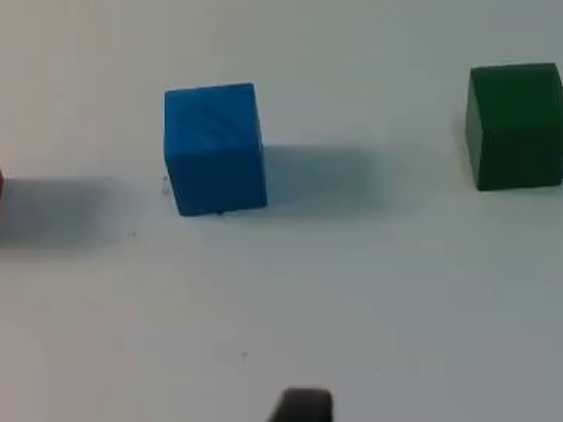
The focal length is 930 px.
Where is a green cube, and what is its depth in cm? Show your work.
Position in the image: (517, 125)
Edges: (515, 65), (523, 187)
Size in pixels = √((523 − 515)² + (187 − 65)²) = 122 px
Physical size ≈ 6.8 cm
Distance = focal length × physical size ÷ size in pixels = 930 × 6.8 ÷ 122 = 51.8 cm
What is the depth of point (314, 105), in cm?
58.0
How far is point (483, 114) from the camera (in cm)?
50.1
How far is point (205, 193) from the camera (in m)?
0.509
